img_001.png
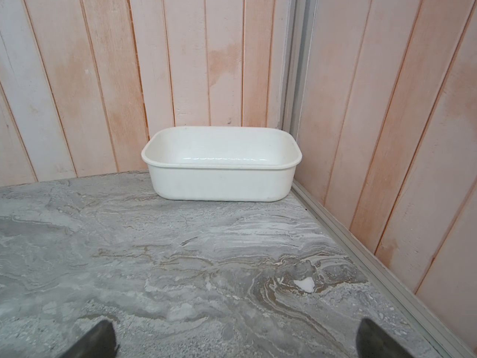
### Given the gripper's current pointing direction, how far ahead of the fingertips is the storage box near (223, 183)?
Roughly 10.9 inches ahead of the tips.

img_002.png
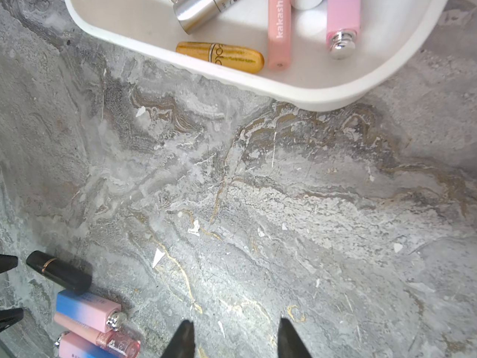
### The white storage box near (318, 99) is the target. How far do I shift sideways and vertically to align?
I'd say 1.5 inches to the right and 2.8 inches up.

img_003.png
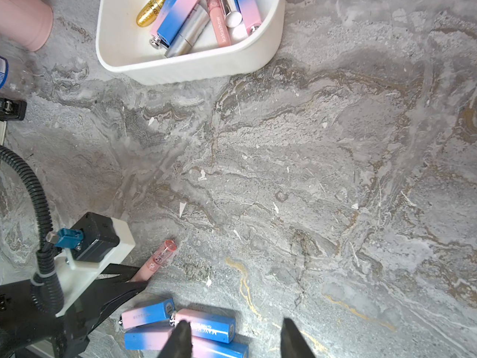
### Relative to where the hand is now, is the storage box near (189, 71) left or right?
Looks like left.

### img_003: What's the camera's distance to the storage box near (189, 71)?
11.8 inches or so.

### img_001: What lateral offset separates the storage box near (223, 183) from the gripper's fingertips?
My estimate is 1.0 inches to the left.

